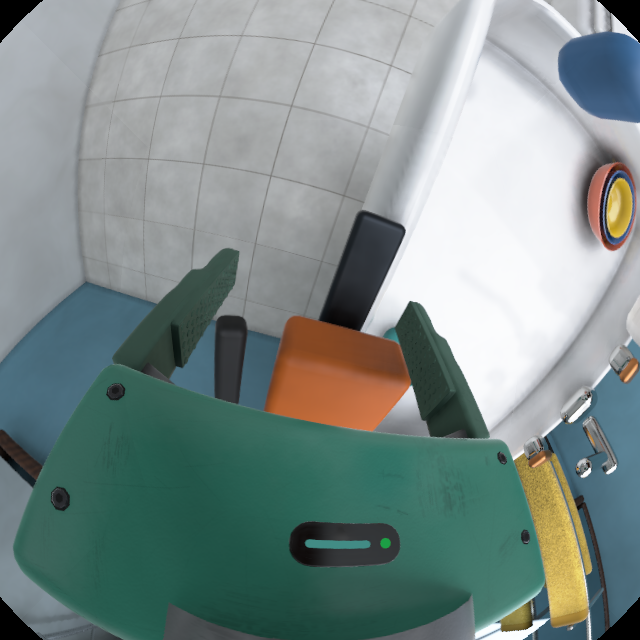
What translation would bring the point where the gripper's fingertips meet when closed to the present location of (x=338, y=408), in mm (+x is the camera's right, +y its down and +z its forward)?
(10, 74, 12)

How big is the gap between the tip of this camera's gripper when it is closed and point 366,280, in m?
0.043

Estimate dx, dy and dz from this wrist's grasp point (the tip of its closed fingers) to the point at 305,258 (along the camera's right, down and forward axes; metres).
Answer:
(-0.065, -0.250, 0.939)

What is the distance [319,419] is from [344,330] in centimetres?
6.3

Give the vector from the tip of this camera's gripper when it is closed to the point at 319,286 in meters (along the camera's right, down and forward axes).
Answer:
(-0.004, -0.137, 1.015)

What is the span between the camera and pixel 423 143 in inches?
5.39

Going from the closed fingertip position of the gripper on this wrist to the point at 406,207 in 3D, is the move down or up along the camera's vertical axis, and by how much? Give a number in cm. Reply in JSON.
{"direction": "up", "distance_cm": 6.3}

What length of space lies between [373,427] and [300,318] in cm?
9.5

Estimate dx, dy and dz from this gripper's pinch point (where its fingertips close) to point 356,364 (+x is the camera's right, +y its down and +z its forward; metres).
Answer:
(0.019, 0.042, -0.002)

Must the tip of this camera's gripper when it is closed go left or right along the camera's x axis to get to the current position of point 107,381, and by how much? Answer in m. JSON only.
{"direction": "left", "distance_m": 0.045}

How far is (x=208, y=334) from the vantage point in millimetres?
1194

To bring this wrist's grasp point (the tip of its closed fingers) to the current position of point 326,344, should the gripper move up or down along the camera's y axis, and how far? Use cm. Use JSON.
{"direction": "down", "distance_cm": 3.1}

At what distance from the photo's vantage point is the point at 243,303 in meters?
1.225

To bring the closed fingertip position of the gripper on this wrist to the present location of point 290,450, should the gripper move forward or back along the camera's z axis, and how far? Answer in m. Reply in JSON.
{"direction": "back", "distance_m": 0.103}

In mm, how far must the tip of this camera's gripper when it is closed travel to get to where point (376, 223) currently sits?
56

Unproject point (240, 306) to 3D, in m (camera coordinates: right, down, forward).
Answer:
(-0.398, -0.068, 1.235)

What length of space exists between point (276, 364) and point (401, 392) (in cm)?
7.8

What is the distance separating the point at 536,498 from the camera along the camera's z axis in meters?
0.626

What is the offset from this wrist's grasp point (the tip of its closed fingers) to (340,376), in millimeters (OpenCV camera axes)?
(10, 48, -5)

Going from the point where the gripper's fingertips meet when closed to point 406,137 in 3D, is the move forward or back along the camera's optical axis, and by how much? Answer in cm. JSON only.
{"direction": "forward", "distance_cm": 2.4}
